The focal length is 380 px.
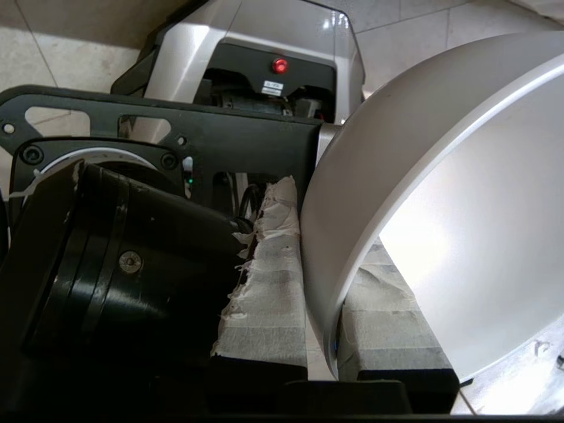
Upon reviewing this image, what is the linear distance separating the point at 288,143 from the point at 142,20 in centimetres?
72.8

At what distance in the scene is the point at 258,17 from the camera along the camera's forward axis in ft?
2.322

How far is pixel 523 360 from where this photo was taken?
2858 millimetres

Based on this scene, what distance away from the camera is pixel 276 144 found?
0.298m

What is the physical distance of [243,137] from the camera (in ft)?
0.942

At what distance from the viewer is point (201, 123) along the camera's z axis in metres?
0.272

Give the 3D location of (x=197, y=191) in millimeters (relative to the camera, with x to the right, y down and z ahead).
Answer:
(-64, -15, 289)

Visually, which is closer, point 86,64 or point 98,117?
point 98,117

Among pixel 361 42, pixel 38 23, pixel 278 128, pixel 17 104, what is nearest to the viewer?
pixel 17 104

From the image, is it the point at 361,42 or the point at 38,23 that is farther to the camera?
the point at 361,42

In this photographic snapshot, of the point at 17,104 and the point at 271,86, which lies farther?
the point at 271,86

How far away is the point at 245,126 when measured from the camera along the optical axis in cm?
28.5

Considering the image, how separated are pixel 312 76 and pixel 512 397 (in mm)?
3514

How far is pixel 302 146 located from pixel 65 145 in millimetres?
166

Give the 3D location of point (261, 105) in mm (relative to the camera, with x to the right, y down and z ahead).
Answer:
(-43, -223, 803)

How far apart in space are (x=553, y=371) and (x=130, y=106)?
416.1cm

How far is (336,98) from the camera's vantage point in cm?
84.0

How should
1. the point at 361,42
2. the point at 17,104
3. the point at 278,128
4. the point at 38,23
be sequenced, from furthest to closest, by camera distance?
1. the point at 361,42
2. the point at 38,23
3. the point at 278,128
4. the point at 17,104

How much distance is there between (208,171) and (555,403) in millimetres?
4855

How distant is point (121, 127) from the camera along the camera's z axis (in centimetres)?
25.9

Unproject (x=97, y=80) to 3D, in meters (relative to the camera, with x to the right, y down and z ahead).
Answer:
(-0.415, -0.296, 0.854)

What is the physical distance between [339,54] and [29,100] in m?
0.664

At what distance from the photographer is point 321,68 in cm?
78.8
